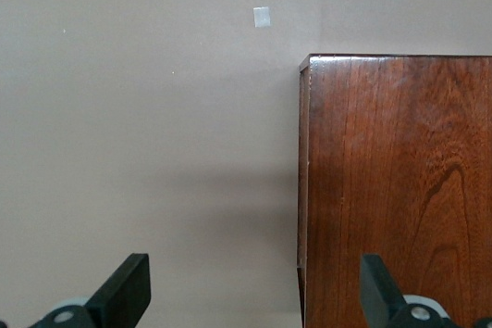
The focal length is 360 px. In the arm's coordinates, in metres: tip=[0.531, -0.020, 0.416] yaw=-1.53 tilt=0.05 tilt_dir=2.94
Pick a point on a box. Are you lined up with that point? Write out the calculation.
Box: at (423, 199)
Where the gripper would land: (274, 132)
Offset right in the picture ≈ 0.162 m
Offset up in the picture ≈ -0.045 m
Picture right, in the arm's axes = (cos(yaw), sin(yaw)) = (cos(-1.53), sin(-1.53)) = (0.041, -0.999)
Picture up, in the arm's axes = (-sin(yaw), cos(yaw)) = (0.999, 0.041)
Move = offset right × picture right + offset up × picture up = 0.162 × (0.041, -0.999) + (-0.045) × (0.999, 0.041) = (-0.038, -0.164) m
Goal = tip + move = (0.531, -0.020) + (-0.038, -0.164) = (0.493, -0.184) m
Length of the move = √((-0.038)² + (-0.164)²) = 0.168 m
Lined up (within 0.02 m)? 0.168 ≥ 0.02, so no
